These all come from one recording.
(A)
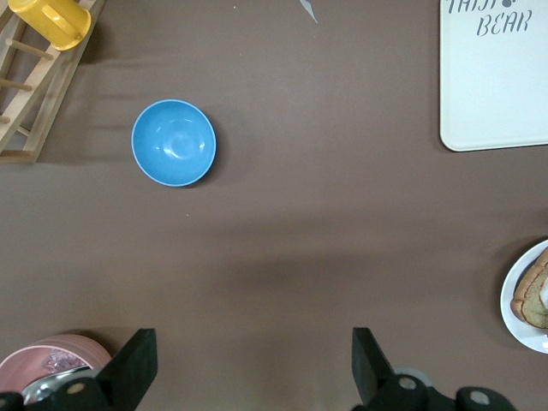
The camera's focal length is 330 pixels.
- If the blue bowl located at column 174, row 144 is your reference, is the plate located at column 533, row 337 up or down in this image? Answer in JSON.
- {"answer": "down"}
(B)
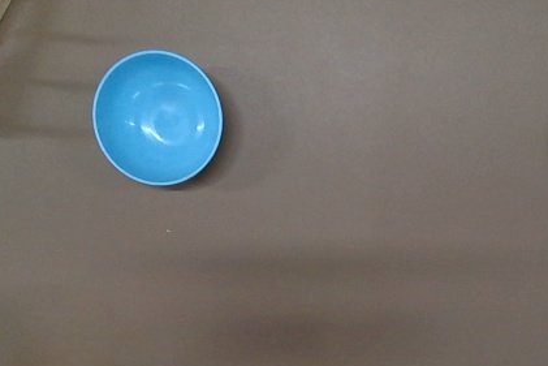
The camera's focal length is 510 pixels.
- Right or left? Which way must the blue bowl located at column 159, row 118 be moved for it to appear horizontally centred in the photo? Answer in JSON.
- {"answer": "right"}
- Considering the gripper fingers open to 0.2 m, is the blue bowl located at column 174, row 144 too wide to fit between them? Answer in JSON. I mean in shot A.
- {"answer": false}
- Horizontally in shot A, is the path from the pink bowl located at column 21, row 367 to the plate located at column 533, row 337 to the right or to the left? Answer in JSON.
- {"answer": "right"}
